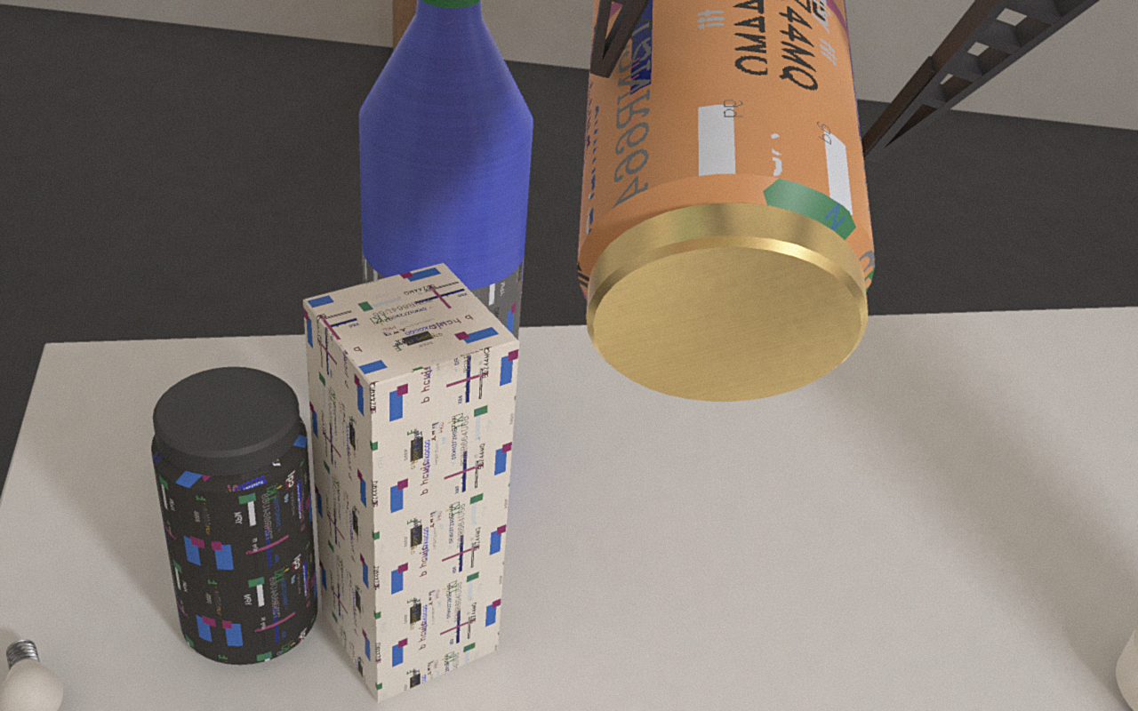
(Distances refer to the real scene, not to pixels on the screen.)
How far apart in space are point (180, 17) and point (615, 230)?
306.5 cm

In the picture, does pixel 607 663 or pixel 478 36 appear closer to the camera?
pixel 478 36

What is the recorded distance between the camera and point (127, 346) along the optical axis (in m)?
0.813

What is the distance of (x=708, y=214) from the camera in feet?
1.004

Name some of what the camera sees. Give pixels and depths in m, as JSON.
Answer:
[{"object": "bulb", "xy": [28, 681], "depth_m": 0.560}, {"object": "box", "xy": [411, 471], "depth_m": 0.519}]

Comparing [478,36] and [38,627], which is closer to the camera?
[478,36]

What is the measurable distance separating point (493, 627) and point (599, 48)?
0.361m

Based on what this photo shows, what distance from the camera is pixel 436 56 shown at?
1.861ft

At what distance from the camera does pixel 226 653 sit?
0.599m

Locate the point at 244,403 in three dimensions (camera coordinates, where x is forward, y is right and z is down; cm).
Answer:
(55.2, -14.9, 2.2)

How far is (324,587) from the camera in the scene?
62.7 centimetres

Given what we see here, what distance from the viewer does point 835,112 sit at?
33.6 centimetres

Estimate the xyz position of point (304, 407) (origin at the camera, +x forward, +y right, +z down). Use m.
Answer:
(0.777, -0.171, 0.034)

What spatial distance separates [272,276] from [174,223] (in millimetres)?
273

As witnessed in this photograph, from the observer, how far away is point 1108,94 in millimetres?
3009

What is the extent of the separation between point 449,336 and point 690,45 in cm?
20.7

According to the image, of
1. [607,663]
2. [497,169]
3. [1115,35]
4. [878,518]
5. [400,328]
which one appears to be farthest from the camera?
[1115,35]

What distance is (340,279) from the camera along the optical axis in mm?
2219
